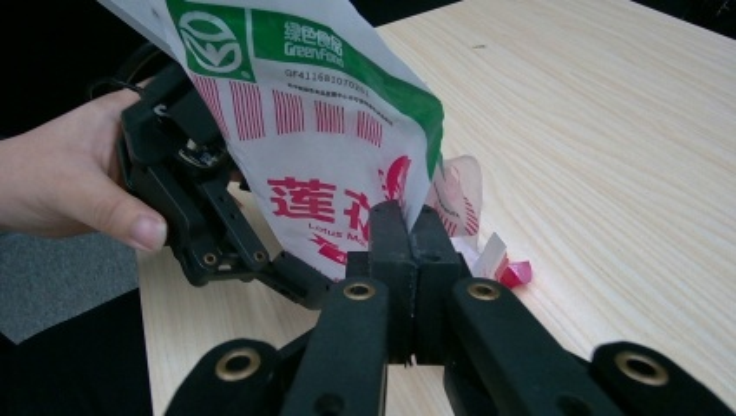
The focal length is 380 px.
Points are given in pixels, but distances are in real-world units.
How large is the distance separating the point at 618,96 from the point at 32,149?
1.403ft

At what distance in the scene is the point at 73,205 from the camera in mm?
173

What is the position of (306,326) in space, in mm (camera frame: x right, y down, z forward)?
(-36, 71, 227)

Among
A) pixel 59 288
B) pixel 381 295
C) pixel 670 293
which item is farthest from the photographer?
pixel 59 288

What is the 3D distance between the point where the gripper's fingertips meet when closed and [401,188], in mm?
17

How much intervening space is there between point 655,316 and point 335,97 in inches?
8.86

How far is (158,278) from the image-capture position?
0.257 m

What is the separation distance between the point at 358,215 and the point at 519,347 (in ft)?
0.307

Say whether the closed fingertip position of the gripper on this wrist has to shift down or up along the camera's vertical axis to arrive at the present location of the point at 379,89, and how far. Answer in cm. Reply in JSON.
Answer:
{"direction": "up", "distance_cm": 3.9}

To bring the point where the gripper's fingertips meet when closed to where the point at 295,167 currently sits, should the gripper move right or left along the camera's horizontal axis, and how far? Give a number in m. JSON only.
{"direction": "left", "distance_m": 0.034}

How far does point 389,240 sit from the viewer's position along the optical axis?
0.294 feet

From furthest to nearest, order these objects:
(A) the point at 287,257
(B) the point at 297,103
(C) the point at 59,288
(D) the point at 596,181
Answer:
(C) the point at 59,288, (D) the point at 596,181, (A) the point at 287,257, (B) the point at 297,103

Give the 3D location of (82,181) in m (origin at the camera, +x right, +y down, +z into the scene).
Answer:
(-0.132, -0.013, 0.174)

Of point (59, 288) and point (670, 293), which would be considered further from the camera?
point (59, 288)

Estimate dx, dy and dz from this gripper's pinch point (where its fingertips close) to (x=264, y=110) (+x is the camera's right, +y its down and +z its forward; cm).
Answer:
(-4.0, -3.8, 0.2)

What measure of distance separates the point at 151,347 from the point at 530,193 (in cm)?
27.3

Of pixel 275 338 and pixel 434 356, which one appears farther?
pixel 275 338

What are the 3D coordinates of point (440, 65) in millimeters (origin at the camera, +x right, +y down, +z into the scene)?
(78, -152, 397)

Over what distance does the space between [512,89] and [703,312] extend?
23.3 centimetres

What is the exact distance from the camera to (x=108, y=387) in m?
0.283

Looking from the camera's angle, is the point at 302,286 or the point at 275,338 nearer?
the point at 302,286

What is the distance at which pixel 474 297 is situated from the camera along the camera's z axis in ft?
0.235

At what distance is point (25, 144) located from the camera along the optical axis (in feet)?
0.580

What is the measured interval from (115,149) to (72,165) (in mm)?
20

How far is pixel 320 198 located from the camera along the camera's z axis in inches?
5.75

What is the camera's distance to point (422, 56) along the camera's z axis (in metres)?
0.410

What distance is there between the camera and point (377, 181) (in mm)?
128
